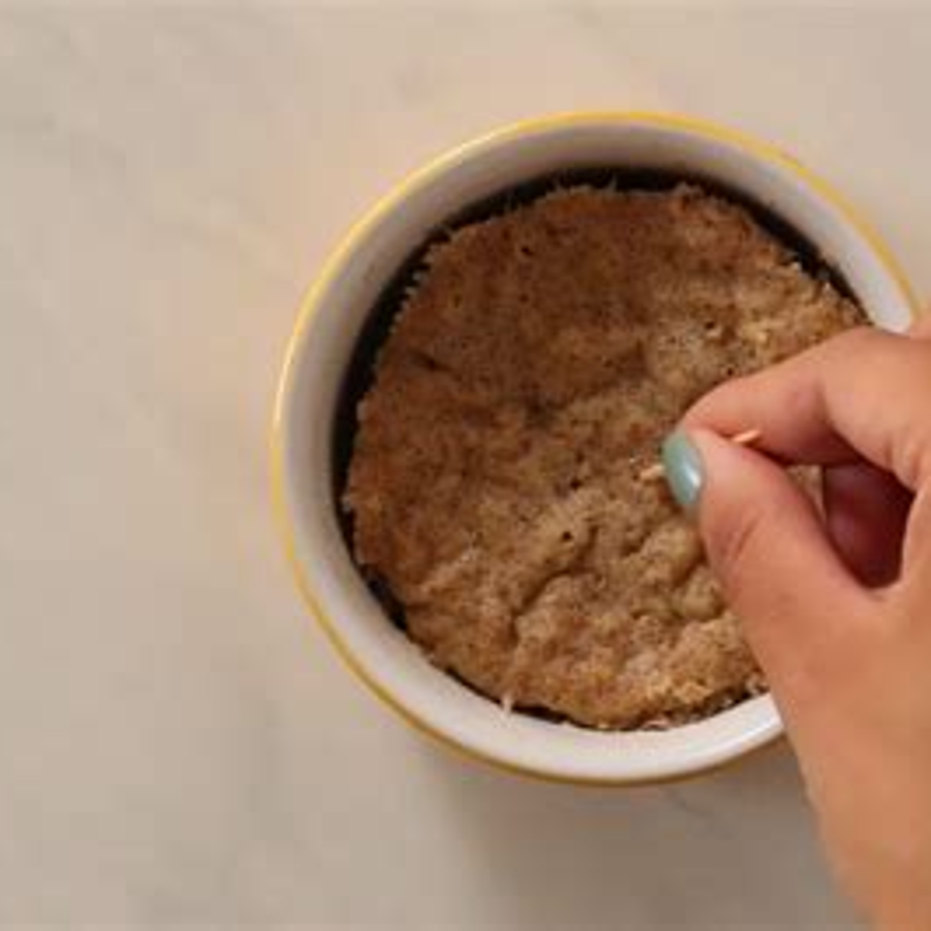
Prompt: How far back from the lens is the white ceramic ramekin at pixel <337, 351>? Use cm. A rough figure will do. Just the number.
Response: 47

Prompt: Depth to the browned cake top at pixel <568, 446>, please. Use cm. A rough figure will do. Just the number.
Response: 48

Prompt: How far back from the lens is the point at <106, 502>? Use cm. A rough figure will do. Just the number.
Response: 50

